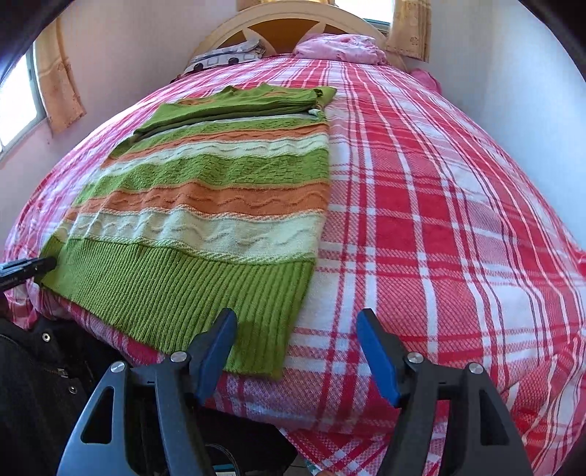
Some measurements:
Q: Which sits in front relative to the camera, the bed seen at (440, 220) or the surface at (372, 69)? It may not be in the frame, in which case answer "null".
A: the bed seen at (440, 220)
Q: From the viewpoint of this shot, is the surface at (244, 88) under 20 cm away?
A: no
